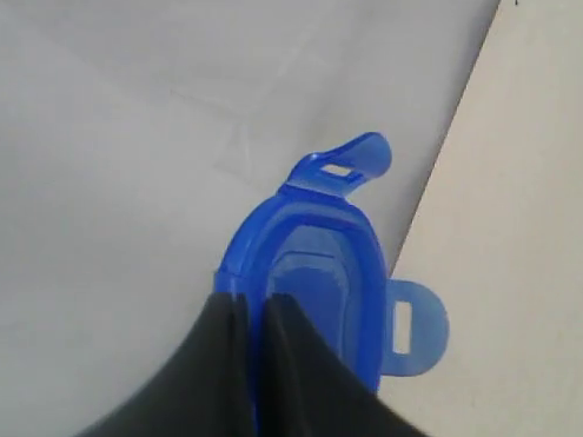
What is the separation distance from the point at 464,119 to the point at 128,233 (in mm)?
299

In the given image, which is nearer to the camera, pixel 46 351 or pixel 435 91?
pixel 46 351

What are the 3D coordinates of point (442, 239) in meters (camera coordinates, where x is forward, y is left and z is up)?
(0.464, -0.118, -0.017)

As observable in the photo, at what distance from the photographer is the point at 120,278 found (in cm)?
38.5

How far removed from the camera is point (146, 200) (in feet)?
1.294

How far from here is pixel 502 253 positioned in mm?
414

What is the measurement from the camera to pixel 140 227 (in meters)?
0.392

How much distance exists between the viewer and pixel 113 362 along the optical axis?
38.4 cm

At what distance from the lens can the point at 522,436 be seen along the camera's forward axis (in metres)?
0.354

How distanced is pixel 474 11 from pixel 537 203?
23.3cm

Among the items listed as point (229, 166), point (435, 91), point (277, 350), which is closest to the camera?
point (277, 350)

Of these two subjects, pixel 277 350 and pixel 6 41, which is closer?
pixel 277 350

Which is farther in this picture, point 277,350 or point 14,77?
point 14,77

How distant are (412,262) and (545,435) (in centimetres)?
16.6

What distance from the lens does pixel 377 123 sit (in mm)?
496

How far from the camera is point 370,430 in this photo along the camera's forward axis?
0.226 ft

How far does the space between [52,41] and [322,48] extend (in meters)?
0.206

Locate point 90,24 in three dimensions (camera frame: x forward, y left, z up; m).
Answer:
(0.379, 0.134, 0.129)

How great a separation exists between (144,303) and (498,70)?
348 millimetres

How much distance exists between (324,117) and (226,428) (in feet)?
1.367

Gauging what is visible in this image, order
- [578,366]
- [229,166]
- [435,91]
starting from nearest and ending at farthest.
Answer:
[578,366] < [229,166] < [435,91]

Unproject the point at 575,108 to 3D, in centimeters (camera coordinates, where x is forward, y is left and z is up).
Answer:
(42.4, -20.0, 7.8)

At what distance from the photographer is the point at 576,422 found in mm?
334
